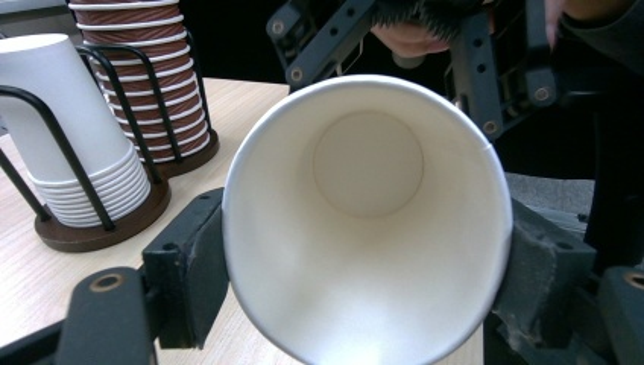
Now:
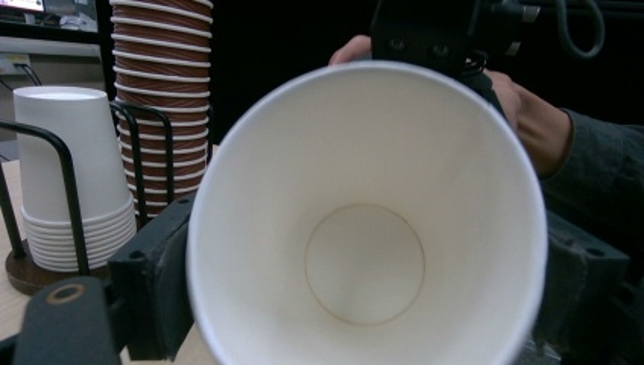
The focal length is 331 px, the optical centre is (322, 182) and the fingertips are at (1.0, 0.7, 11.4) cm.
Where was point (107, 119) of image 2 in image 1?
[79, 66]
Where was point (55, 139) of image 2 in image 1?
[29, 96]
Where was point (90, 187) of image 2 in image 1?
[85, 141]
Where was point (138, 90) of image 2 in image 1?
[104, 27]
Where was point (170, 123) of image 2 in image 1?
[149, 59]
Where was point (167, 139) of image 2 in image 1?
[151, 78]
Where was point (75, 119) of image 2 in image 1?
[43, 70]
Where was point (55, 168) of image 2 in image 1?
[40, 126]
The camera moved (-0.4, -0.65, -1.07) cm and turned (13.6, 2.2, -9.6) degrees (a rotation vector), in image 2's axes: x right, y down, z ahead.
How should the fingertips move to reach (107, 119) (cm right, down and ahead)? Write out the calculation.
In image 1: (79, 66)
Lens distortion: small
Without the rotation = (79, 66) rotated by (-13.6, -2.2, 9.6) degrees = (92, 109)
Shift in x = 92 − 107 = -15 px
Pixels from centre = 92 − 322 = -230 px
Depth = (focal length × move right − pixels from centre × move ahead) / shift = (331 × (-0.4) − (-230) × (-1.07)) / (-15) = (-132.4 − 246.1) / (-15) = -378.5 / (-15) = 25.2 cm
Right of the camera ≈ -16.6 cm
Down from the camera ≈ -4.9 cm
From the fingertips = (right, down, depth) − fingertips = (-16.6, -4.9, 25.2) − (1.0, 0.7, 11.4) = (-17.6, -5.6, 13.8) cm
Would the fingertips close on that exact spot? no
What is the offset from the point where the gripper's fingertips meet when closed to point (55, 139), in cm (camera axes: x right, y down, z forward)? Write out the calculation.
In image 1: (29, 96)
Lens distortion: small
Without the rotation = (29, 96) rotated by (-13.6, -2.2, 9.6) degrees = (33, 127)
Shift in x = 33 − 55 = -22 px
Pixels from centre = 33 − 322 = -289 px
Depth = (focal length × move right − pixels from centre × move ahead) / shift = (331 × (-0.4) − (-289) × (-1.07)) / (-22) = (-132.4 − 309.23) / (-22) = -441.63 / (-22) = 20.1 cm
Right of the camera ≈ -16.4 cm
Down from the camera ≈ -2.7 cm
From the fingertips = (right, down, depth) − fingertips = (-16.4, -2.7, 20.1) − (1.0, 0.7, 11.4) = (-17.4, -3.4, 8.7) cm
Would the fingertips close on that exact spot? no
